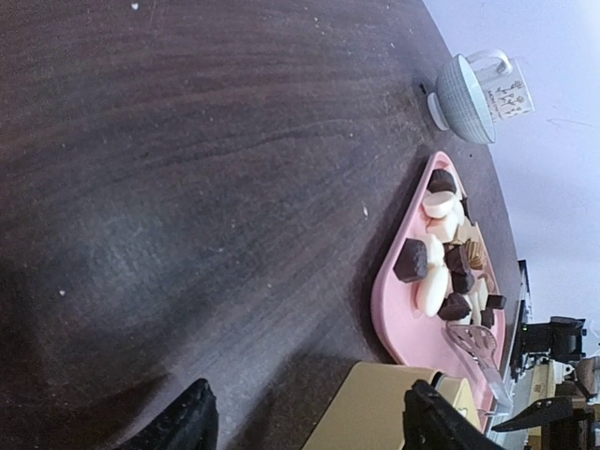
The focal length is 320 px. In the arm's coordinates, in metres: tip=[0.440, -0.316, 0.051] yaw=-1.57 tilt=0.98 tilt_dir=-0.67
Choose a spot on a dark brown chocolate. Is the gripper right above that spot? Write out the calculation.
Dark brown chocolate: pixel (411, 269)
Where the gripper would land: (243, 379)
Error right in the picture ≈ 0.118 m
Error up in the picture ≈ 0.060 m
Picture right, in the arm's axes = (cos(yaw), sin(yaw)) = (cos(-1.57), sin(-1.57)) = (0.001, -1.000)
Picture up, in the arm's axes = (-sin(yaw), cos(yaw)) = (1.000, 0.001)
Move = error right × picture right + error up × picture up = 0.118 × (0.001, -1.000) + 0.060 × (1.000, 0.001) = (0.060, -0.118) m
Target = tip + move = (0.440, -0.316) + (0.060, -0.118) = (0.500, -0.434) m
Distance to move = √(0.060² + (-0.118)²) = 0.132 m
Lined up (within 0.02 m)? 0.132 ≥ 0.02, so no
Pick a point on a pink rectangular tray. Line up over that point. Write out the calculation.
Pink rectangular tray: pixel (415, 337)
Where the gripper would land: (243, 379)
Error right in the picture ≈ 0.147 m
Error up in the picture ≈ 0.012 m
Picture right, in the arm's axes = (cos(yaw), sin(yaw)) = (cos(-1.57), sin(-1.57)) = (0.001, -1.000)
Picture up, in the arm's axes = (-sin(yaw), cos(yaw)) = (1.000, 0.001)
Move = error right × picture right + error up × picture up = 0.147 × (0.001, -1.000) + 0.012 × (1.000, 0.001) = (0.012, -0.147) m
Target = tip + move = (0.440, -0.316) + (0.012, -0.147) = (0.452, -0.463) m
Distance to move = √(0.012² + (-0.147)²) = 0.147 m
Already lined up (within 0.02 m)? 0.147 ≥ 0.02, so no
